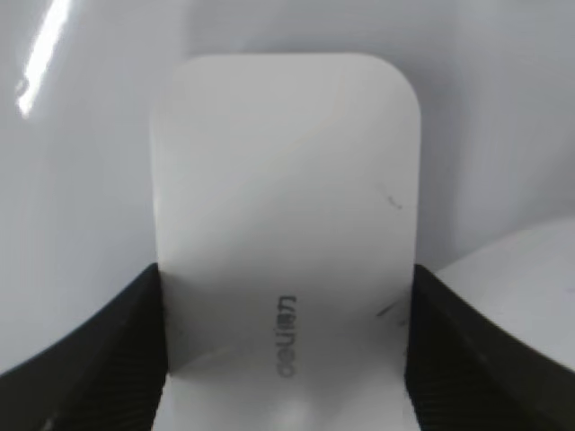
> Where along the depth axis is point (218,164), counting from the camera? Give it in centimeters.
The camera is 10.0 cm from point (218,164).
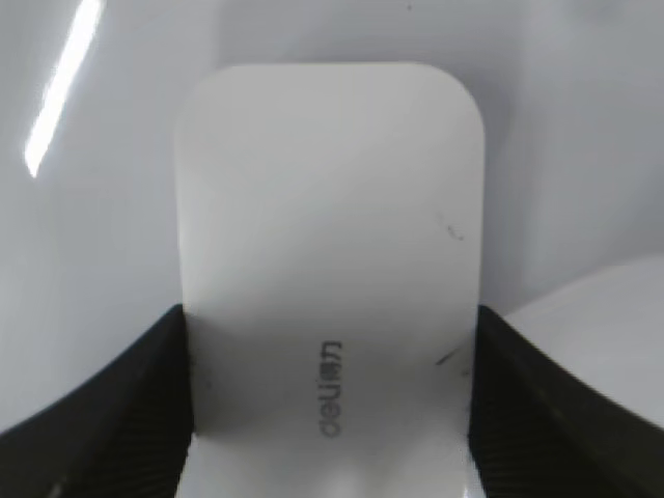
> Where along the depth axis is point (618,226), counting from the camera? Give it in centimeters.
The camera is 12.2 cm from point (618,226).
